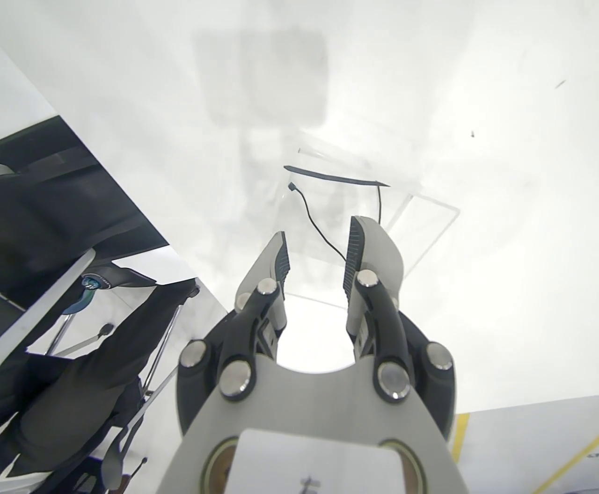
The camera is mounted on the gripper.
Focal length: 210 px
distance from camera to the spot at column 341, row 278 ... 194 millimeters
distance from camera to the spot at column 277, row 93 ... 118 millimeters
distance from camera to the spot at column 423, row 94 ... 118 millimeters
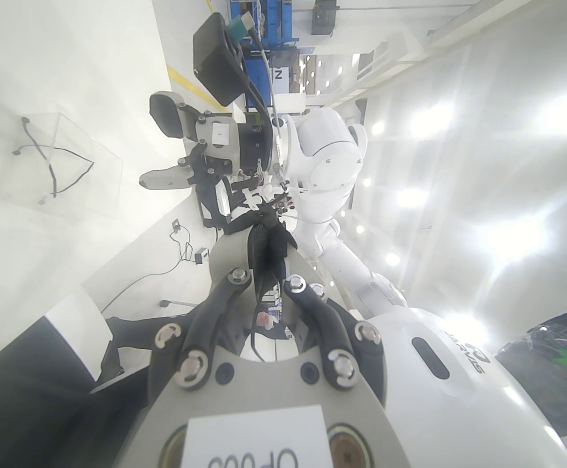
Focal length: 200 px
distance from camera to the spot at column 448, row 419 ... 270 millimeters
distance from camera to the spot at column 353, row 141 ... 264 millimeters
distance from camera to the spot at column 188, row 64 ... 2243 millimeters
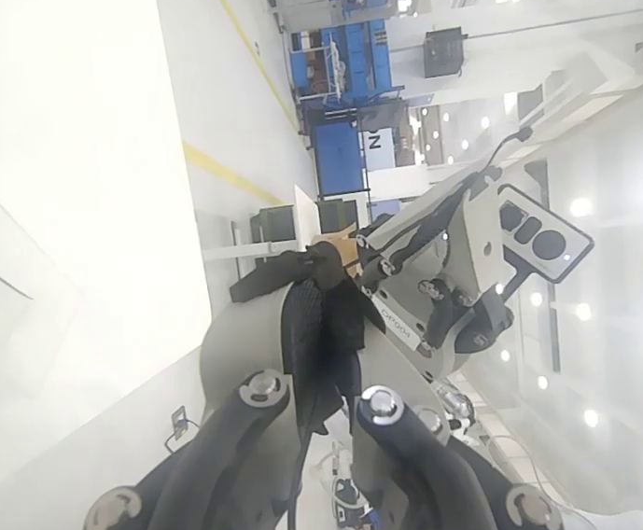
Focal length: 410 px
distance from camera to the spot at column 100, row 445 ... 1330 millimeters
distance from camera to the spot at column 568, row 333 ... 5381 millimeters
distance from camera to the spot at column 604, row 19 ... 4698 millimeters
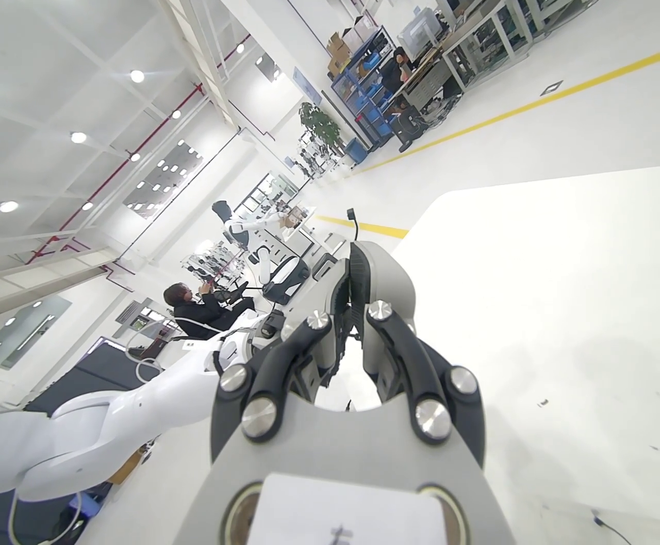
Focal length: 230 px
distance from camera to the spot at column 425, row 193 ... 2270 millimeters
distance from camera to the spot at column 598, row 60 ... 1692 millimeters
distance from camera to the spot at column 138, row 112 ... 4819 millimeters
